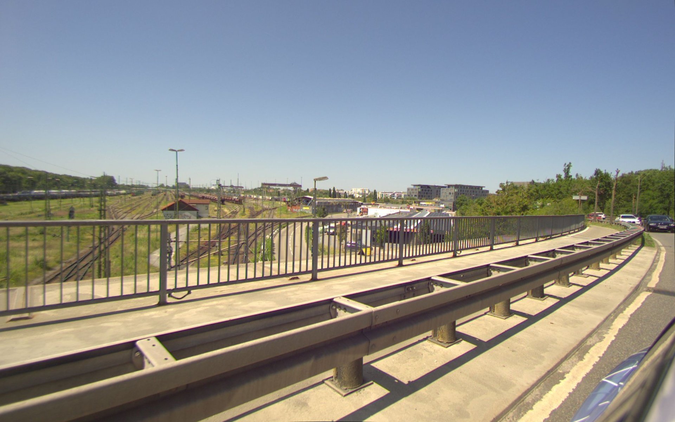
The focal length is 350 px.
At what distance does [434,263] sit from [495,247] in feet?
13.7

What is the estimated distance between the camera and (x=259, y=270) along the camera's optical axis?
4290cm

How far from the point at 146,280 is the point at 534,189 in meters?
73.7

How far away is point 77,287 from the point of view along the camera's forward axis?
1345 inches

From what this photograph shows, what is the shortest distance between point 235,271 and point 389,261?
38272mm

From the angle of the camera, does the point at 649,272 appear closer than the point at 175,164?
Yes

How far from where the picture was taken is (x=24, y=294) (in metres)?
31.4

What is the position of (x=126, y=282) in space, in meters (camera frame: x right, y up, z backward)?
(-21.43, -7.58, -36.24)

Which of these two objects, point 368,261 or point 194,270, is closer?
point 368,261

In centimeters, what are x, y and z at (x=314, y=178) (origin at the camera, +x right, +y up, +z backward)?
(-101, 148, -1875)

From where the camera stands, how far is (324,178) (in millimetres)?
19191

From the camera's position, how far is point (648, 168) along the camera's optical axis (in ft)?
253

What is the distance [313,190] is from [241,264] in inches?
1235

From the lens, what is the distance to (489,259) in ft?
27.7

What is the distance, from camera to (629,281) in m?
6.75

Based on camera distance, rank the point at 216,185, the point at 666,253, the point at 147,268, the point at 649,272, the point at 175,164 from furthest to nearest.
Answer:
the point at 216,185
the point at 147,268
the point at 175,164
the point at 666,253
the point at 649,272

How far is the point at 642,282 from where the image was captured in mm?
6804

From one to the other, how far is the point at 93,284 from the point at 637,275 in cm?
4107

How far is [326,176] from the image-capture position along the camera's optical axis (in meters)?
19.2

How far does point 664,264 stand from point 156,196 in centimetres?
6498

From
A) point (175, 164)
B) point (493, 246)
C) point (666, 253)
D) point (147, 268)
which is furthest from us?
point (147, 268)

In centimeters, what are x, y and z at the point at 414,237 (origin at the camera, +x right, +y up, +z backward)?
(177, -64, -759)

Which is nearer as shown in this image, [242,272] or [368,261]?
[368,261]
